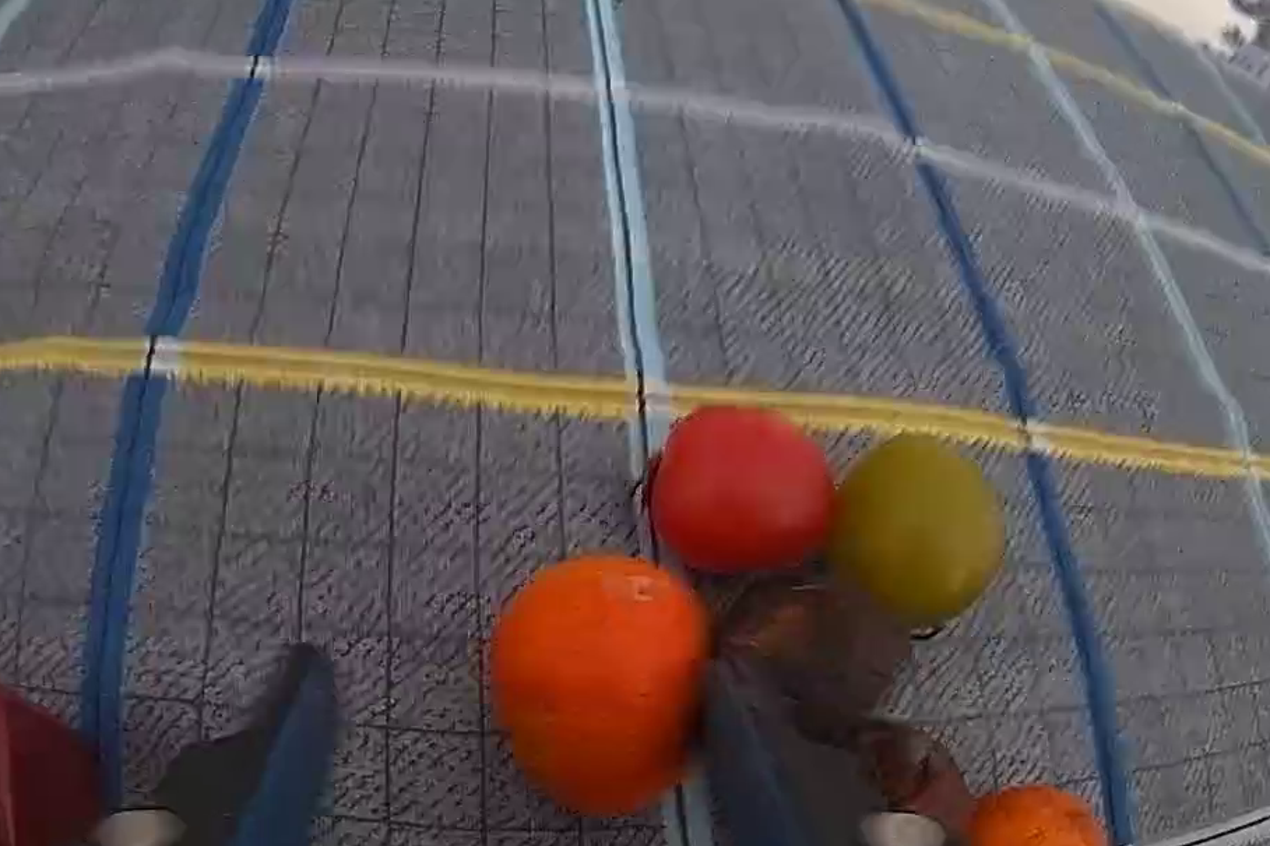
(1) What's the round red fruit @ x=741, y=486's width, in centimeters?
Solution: I'd estimate 3.4 centimeters.
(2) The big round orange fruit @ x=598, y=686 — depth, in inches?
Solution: About 4.5 inches.
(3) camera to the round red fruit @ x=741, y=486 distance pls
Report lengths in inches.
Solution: Estimated at 5.7 inches.
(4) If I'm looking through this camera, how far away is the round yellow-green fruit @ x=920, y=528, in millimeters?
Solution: It's 139 millimeters away.
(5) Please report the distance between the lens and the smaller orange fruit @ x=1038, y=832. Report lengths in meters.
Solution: 0.117 meters from the camera.
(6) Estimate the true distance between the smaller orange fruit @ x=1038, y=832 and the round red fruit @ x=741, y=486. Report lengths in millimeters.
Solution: 84 millimeters or so.
